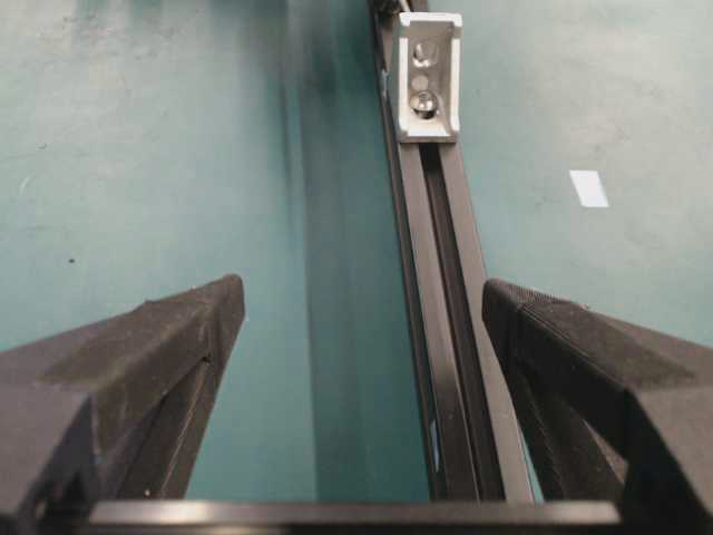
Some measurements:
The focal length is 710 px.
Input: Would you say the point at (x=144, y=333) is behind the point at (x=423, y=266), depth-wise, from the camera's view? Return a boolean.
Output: False
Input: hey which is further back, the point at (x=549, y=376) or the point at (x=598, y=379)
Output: The point at (x=549, y=376).
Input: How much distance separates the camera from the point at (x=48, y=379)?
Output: 9.4 centimetres.
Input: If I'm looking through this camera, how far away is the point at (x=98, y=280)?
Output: 22.3 centimetres.
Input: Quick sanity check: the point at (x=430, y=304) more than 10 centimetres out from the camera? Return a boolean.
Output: True
